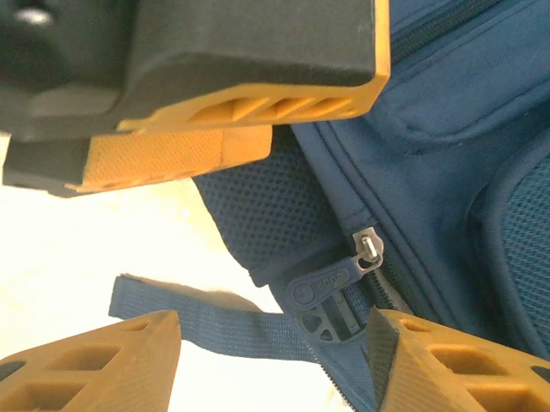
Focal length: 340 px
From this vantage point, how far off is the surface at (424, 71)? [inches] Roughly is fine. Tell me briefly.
The distance from the camera to the surface at (424, 71) is 5 inches.
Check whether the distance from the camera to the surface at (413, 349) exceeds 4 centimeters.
Yes.
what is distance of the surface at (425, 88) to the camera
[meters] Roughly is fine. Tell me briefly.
The surface at (425, 88) sits 0.13 meters from the camera.
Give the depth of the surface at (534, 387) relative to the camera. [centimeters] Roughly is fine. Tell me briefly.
From the lens, the surface at (534, 387) is about 6 centimeters away.
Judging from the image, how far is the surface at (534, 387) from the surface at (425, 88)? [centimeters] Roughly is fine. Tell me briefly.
The Euclidean distance from the surface at (534, 387) to the surface at (425, 88) measures 10 centimeters.
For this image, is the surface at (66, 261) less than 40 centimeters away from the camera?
Yes.
